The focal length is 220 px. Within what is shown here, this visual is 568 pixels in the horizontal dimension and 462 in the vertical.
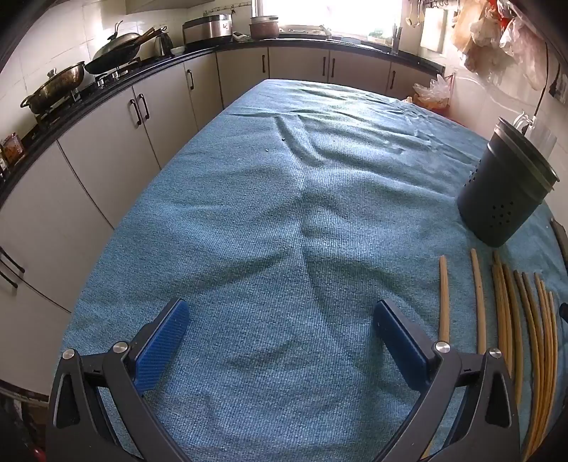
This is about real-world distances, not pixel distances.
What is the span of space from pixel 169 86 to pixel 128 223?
105.1 centimetres

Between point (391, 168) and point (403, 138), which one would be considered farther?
point (403, 138)

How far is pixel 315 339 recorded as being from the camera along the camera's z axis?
10.3cm

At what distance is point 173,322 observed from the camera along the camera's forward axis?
0.296 feet

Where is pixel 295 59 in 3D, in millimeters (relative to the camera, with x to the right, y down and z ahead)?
(76, -1059, 990)

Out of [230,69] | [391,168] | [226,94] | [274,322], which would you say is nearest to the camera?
[274,322]

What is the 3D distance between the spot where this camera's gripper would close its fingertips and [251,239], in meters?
0.039

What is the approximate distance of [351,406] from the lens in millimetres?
80

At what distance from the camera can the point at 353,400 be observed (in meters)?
0.083

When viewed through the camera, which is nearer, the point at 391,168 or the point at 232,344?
the point at 232,344

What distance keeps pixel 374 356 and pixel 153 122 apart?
3.606 feet

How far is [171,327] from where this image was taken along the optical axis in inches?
3.45

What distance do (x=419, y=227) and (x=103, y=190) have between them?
92.1cm

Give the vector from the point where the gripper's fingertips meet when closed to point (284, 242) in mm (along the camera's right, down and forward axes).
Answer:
(2, -31, 7)

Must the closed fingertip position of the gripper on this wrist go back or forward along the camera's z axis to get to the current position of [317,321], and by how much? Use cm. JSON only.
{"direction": "back", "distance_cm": 2.2}

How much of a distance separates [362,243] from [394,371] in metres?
0.084

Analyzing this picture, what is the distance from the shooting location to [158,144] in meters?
0.860

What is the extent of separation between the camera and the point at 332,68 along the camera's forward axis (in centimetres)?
98.6

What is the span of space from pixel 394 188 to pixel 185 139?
3.982ft

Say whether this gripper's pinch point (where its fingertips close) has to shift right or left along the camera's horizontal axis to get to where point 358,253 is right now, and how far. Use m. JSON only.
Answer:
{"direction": "right", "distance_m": 0.048}

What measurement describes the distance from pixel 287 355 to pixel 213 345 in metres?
0.038

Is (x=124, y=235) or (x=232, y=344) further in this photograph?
(x=124, y=235)

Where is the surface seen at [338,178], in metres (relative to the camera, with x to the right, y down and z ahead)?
(0.048, -0.049, 0.177)

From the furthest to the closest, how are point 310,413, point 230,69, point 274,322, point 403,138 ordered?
point 230,69 > point 403,138 > point 274,322 > point 310,413

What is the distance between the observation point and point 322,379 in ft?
0.297

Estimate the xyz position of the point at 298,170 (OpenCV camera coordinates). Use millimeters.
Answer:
(14, -57, 182)

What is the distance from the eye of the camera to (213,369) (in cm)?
9.1
